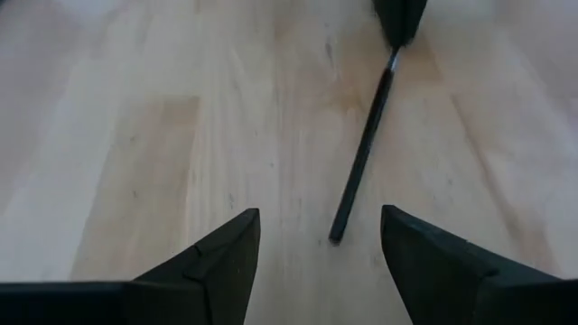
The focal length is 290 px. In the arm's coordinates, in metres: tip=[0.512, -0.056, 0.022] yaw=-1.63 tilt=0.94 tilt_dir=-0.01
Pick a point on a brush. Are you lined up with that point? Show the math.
Brush: at (361, 162)
Spot straight below the gripper: (319, 237)
Error right in the image ≈ 0.023 m
Error up in the image ≈ 0.035 m
Image right, in the arm's axes = (cos(yaw), sin(yaw)) = (cos(-1.63), sin(-1.63)) = (-0.059, -0.998)
Image up, in the arm's axes = (-sin(yaw), cos(yaw)) = (0.998, -0.059)
Move = error right × image right + error up × image up = 0.023 × (-0.059, -0.998) + 0.035 × (0.998, -0.059) = (0.034, -0.025) m
Goal = tip + move = (0.512, -0.056) + (0.034, -0.025) = (0.546, -0.081) m
Distance to move = √(0.034² + (-0.025)²) = 0.042 m
Lined up (within 0.02 m)? 0.042 ≥ 0.02, so no
